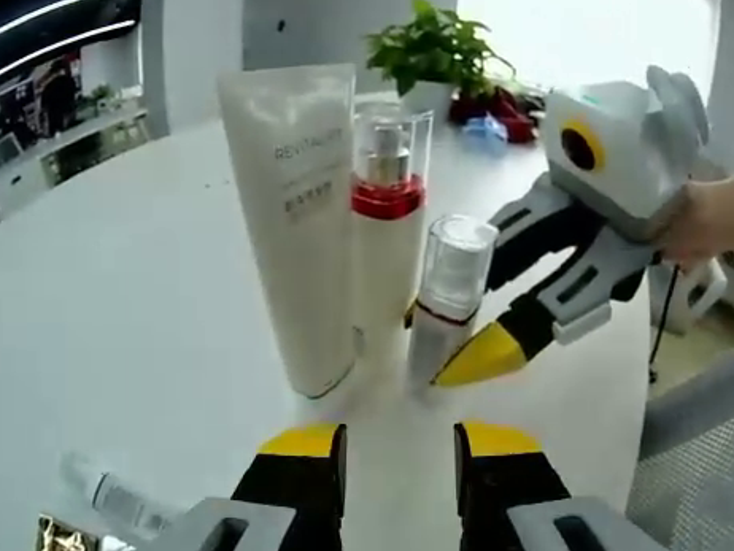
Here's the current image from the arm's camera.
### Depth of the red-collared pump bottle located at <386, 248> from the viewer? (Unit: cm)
roughly 16.3 centimetres

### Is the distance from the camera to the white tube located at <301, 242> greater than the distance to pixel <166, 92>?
no

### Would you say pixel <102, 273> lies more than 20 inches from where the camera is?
no

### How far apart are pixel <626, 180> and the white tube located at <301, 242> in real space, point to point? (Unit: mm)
roughly 141 millimetres

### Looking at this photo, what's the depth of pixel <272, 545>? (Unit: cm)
roughly 4.7 centimetres

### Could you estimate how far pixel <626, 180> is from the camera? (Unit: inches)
roughly 4.4 inches

